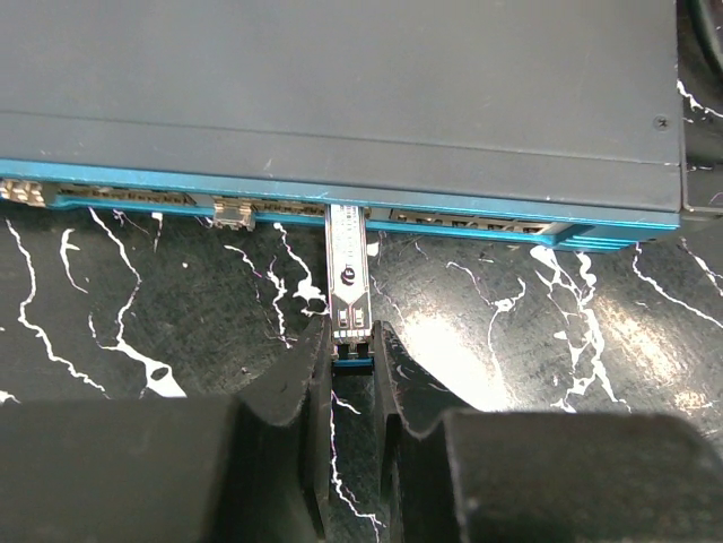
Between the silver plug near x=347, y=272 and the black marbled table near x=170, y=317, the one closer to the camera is the silver plug.
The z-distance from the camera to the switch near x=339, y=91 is 14.4 cm.
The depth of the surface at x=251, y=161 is 14.0 cm.
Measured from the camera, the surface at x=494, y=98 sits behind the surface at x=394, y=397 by 5.6 cm.
